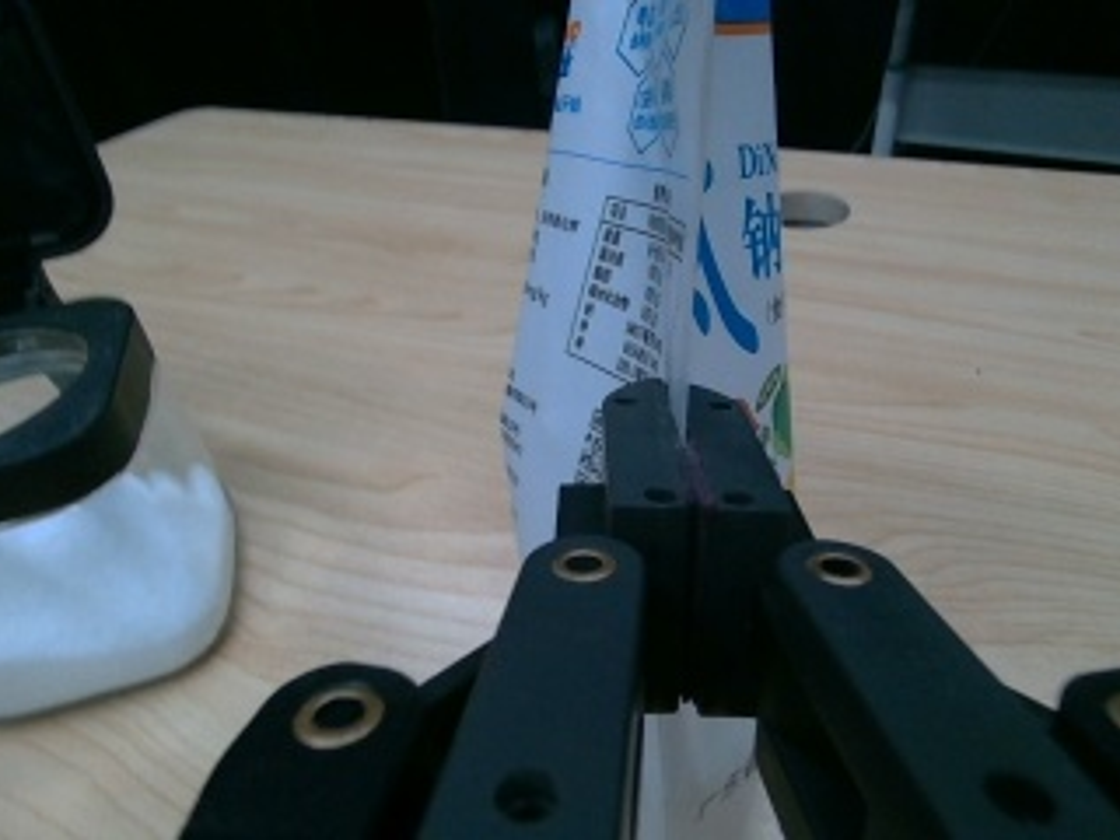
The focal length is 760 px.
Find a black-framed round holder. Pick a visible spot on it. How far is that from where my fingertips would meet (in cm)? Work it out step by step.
Where the fingertips would meet: pixel (664, 464), depth ≈ 11.2 cm
Black-framed round holder: pixel (36, 568), depth ≈ 19.2 cm
Ahead = object depth - fingertip depth = 19.2 - 11.2 = 8.0 cm
Right of the fingertips ≈ -15.3 cm
Down from the fingertips ≈ 3.1 cm
Distance = √(ahead² + right² + down²) = √(8.0² + (-15.3)² + 3.1²) = 17.5 cm
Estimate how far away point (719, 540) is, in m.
0.078
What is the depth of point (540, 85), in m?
1.559
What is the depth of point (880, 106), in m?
1.488
